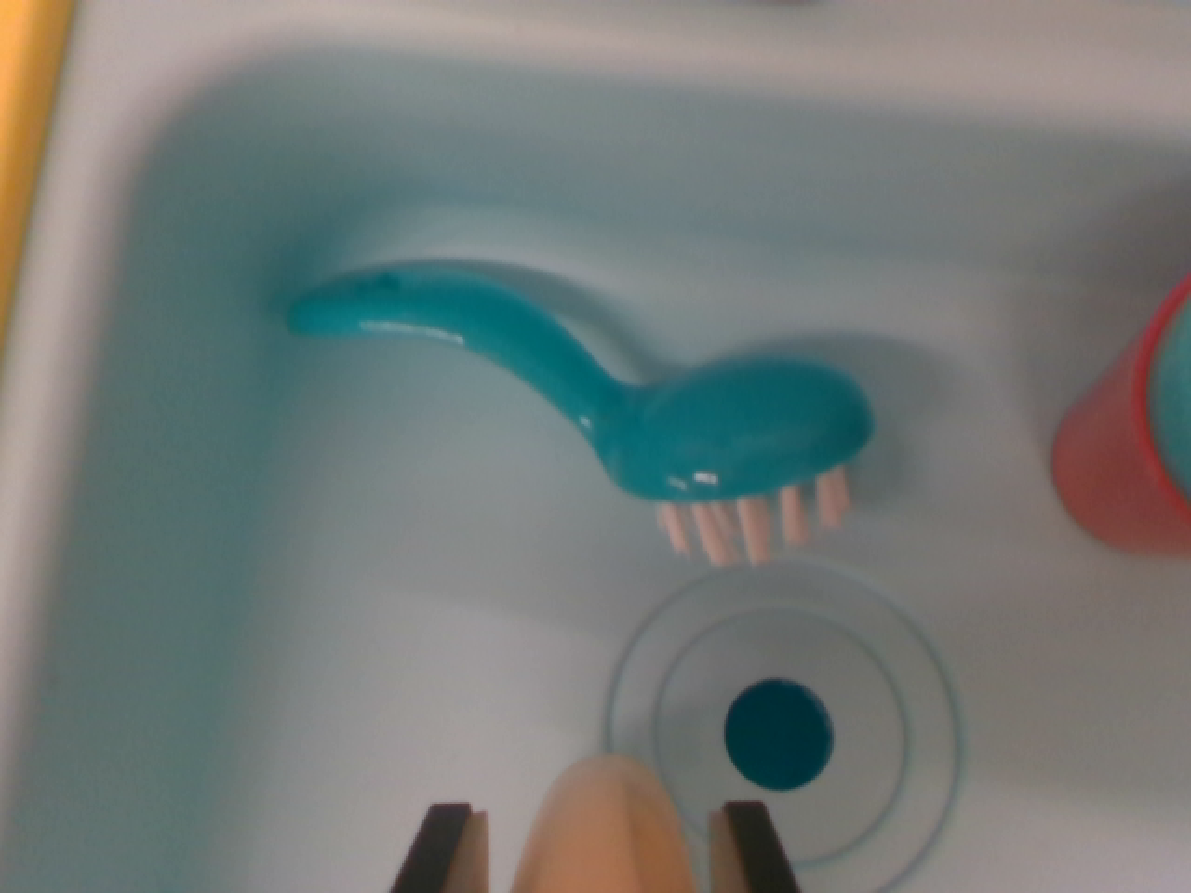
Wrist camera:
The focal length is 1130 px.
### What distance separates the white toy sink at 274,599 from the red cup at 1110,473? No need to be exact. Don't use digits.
Thirteen centimetres

